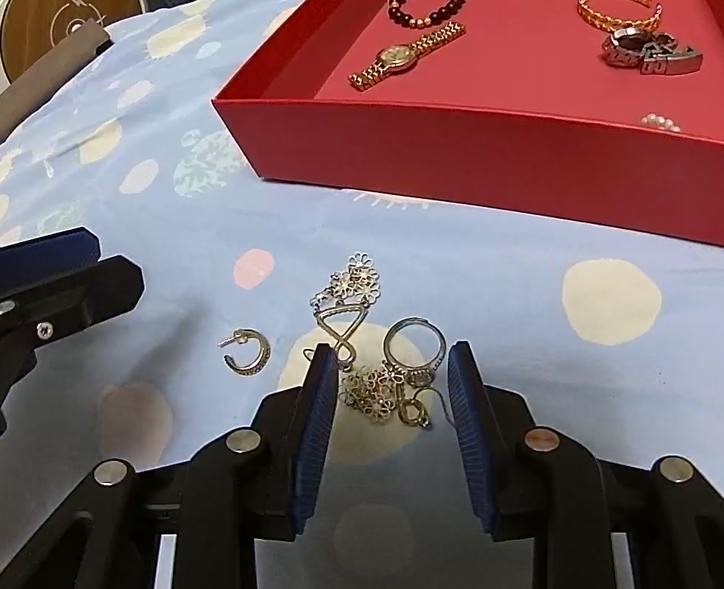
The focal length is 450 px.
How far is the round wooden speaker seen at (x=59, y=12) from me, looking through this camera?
78.2 centimetres
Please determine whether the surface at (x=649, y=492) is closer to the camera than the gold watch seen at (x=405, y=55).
Yes
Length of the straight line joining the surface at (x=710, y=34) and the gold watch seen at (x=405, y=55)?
19.4 centimetres
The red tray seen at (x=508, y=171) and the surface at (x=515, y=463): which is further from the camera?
The red tray seen at (x=508, y=171)
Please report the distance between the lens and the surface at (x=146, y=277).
20.2 centimetres
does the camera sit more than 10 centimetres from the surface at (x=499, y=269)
Yes
